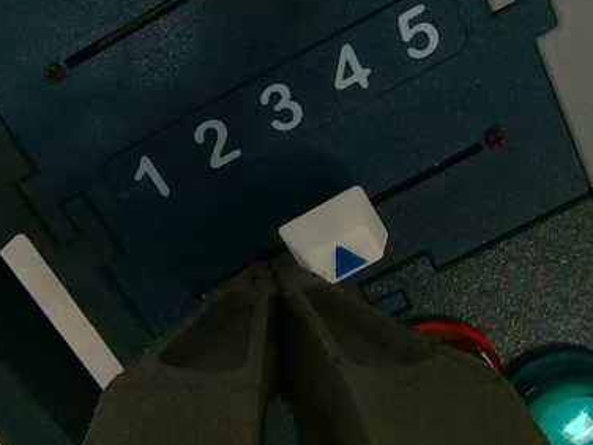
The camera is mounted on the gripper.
I'd like to know which is nearer the camera: the spot at pixel (x=26, y=174) or the spot at pixel (x=344, y=412).
Answer:
The spot at pixel (x=344, y=412).
How much distance lies between the spot at pixel (x=344, y=412) and the spot at pixel (x=78, y=71), point to point? Say it as you would aloud.
Answer:
Eighty-one millimetres.
Of the spot at pixel (x=529, y=273) and the spot at pixel (x=78, y=71), is the latter farther from the camera?
Answer:
No.
I need the actual distance from the spot at pixel (x=26, y=174) to the spot at pixel (x=343, y=370), not the on-screen one. Say it as you would aloud.
Answer:
Eighty millimetres.
Which one is more distant from the lens: the spot at pixel (x=387, y=194) or the spot at pixel (x=343, y=370)?
Answer:
The spot at pixel (x=387, y=194).
distance from the spot at pixel (x=529, y=273) to the spot at pixel (x=387, y=194)? Say it as you would aloud.
Answer:
Thirty-eight millimetres.
Tell me the distance from the viewpoint to the spot at pixel (x=272, y=125). Say it as you would aloud.
Answer:
One hundred thirty-five millimetres.
